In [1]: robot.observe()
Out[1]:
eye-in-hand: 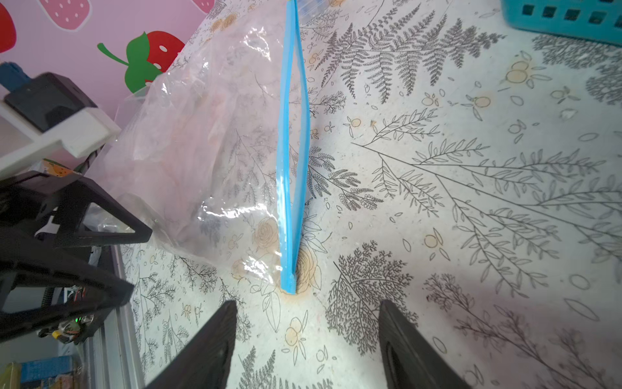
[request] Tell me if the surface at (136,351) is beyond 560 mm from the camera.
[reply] No.
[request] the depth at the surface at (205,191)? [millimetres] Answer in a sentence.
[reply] I'd say 261 mm.
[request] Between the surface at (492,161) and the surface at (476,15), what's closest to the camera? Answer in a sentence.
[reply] The surface at (492,161) is in front.
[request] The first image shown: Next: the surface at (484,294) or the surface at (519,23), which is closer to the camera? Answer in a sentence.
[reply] The closer one is the surface at (484,294).
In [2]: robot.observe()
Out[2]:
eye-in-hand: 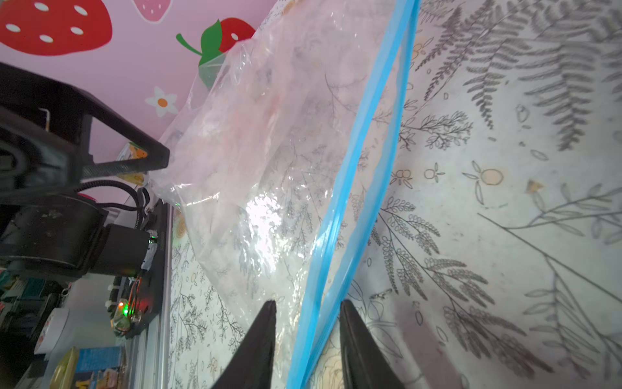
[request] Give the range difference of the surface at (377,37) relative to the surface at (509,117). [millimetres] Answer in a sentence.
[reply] My estimate is 85 mm.
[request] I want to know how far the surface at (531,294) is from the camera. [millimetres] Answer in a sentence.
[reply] The depth is 86 mm.
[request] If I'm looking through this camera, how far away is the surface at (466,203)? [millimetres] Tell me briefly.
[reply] Depth: 110 mm.
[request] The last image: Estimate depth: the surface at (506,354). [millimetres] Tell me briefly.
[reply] Looks like 84 mm.
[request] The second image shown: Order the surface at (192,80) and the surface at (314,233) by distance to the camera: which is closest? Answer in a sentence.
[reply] It's the surface at (314,233).
